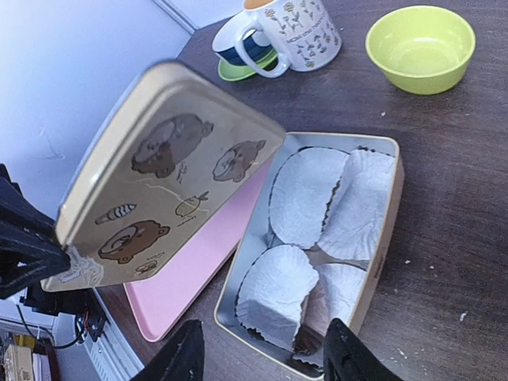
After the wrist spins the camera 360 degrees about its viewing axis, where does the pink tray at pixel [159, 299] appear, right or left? left
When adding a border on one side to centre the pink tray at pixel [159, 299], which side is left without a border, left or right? right
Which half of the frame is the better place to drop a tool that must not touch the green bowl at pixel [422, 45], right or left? left
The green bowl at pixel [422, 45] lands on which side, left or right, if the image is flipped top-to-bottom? right
